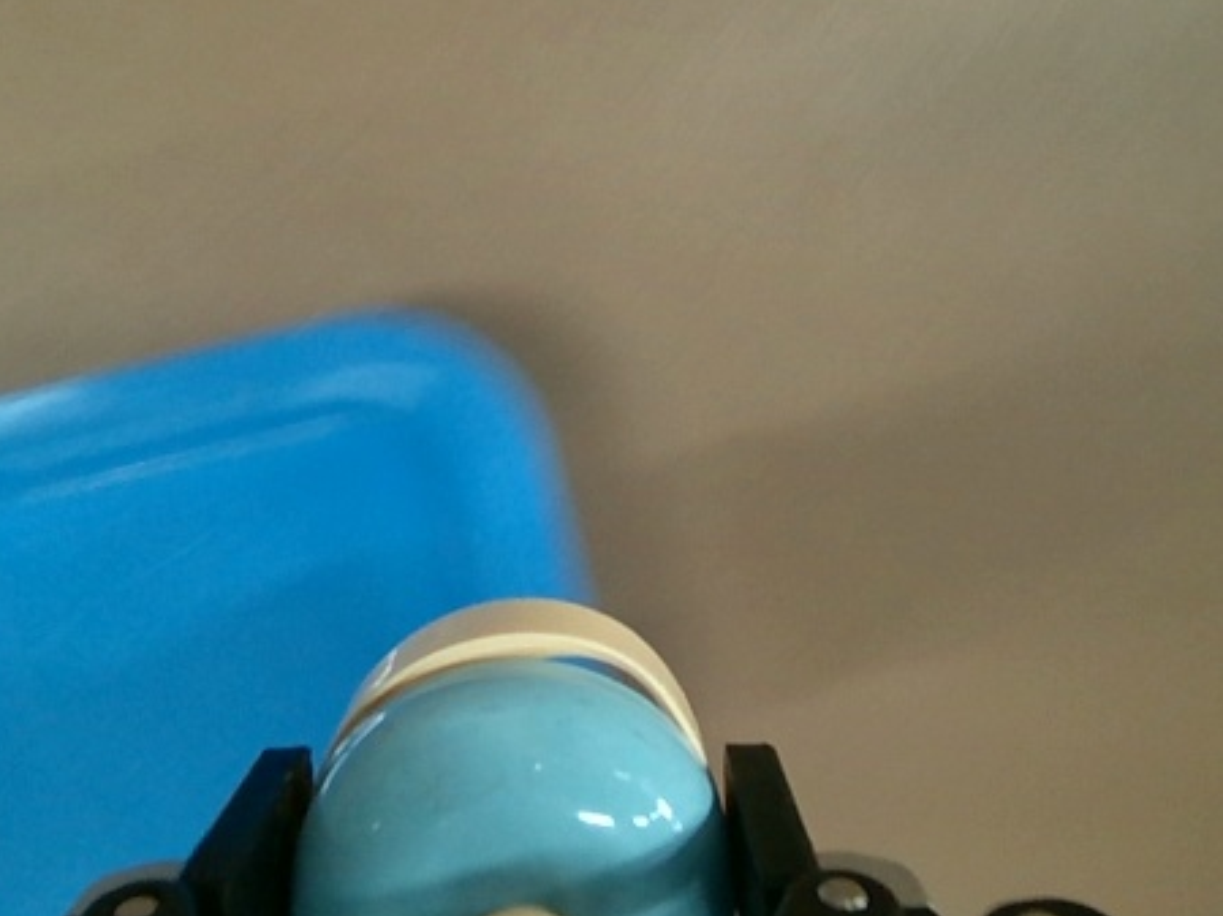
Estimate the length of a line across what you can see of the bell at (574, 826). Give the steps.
True span ≈ 5.3 cm
Edges: (303, 826), (724, 826)
Apparent span = 724 - 303 = 421 px
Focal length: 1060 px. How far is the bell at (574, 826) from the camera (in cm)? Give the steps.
Depth = focal length × true span / apparent span = 1060 × 5.3 / 421 = 13.3 cm
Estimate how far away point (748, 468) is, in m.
0.250
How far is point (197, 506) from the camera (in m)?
0.241
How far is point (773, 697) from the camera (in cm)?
26.1
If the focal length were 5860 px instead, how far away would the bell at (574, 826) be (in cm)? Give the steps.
Depth = focal length × true span / apparent span = 5860 × 5.3 / 421 = 73.8 cm
